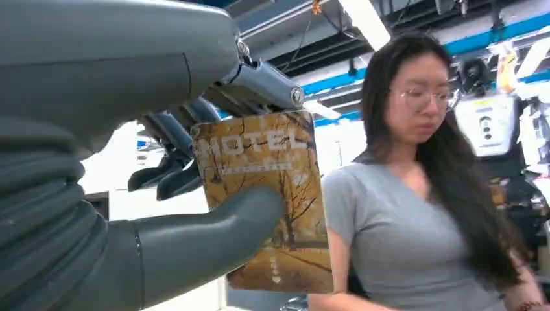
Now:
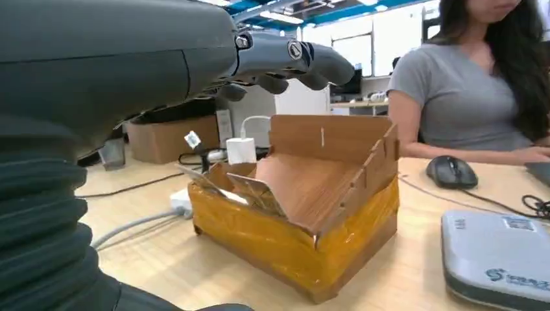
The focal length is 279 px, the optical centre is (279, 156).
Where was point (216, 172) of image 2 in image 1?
out of view
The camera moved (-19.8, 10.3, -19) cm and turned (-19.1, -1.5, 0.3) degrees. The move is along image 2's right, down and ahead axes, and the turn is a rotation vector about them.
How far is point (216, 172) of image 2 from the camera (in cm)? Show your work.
In image 1: out of view, so can't triangulate
Estimated depth ≈ 37.4 cm
